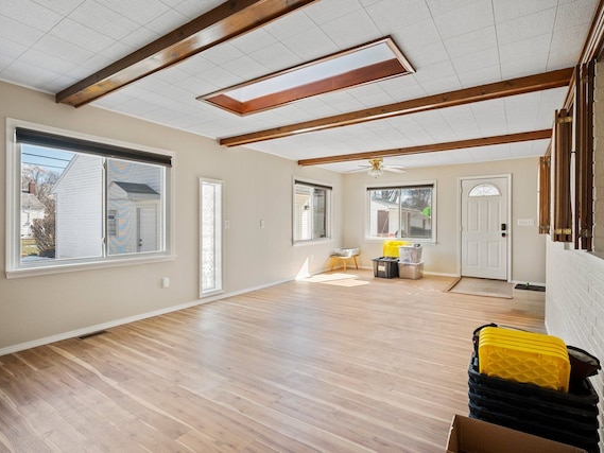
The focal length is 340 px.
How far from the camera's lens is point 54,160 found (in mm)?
3480

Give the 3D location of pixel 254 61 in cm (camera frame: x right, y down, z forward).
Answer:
(-38, -131, 270)

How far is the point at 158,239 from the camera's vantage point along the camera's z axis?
4495 millimetres

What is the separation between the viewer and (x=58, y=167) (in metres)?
3.52

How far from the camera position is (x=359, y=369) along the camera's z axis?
9.26 feet

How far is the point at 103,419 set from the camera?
2.12 metres

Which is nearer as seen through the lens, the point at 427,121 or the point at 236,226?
the point at 427,121

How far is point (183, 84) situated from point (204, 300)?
10.0 ft

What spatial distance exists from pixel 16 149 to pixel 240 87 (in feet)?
7.14

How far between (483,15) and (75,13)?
2526 mm

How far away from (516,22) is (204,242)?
4417 mm

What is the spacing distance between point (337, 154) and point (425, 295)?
9.78 feet

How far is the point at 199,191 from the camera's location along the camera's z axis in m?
4.89

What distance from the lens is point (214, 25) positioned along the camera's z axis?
6.75ft

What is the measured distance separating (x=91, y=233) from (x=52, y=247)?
0.40 meters

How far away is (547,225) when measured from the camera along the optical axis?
3576 mm

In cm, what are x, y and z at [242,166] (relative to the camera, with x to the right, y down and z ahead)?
(-100, -101, 569)

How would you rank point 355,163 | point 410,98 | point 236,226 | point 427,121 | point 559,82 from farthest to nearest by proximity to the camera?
point 355,163 > point 236,226 > point 427,121 > point 410,98 > point 559,82

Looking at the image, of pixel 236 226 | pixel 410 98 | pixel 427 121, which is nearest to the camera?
pixel 410 98

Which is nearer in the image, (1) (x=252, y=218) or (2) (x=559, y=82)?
(2) (x=559, y=82)

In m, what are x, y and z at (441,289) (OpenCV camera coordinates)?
(2.49, 1.12, 6.13)

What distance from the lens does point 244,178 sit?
5.74 meters

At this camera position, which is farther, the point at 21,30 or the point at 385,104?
the point at 385,104
